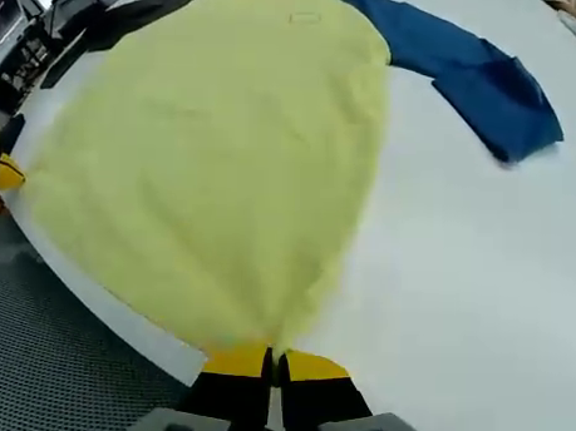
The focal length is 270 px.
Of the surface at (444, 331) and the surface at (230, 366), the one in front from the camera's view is the surface at (230, 366).
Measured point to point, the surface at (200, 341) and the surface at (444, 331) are 13 cm apart.
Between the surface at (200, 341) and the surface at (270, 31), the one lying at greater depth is the surface at (270, 31).
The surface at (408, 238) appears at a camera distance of 13 cm.
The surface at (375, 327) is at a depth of 12 cm.
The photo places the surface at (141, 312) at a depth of 14 cm.
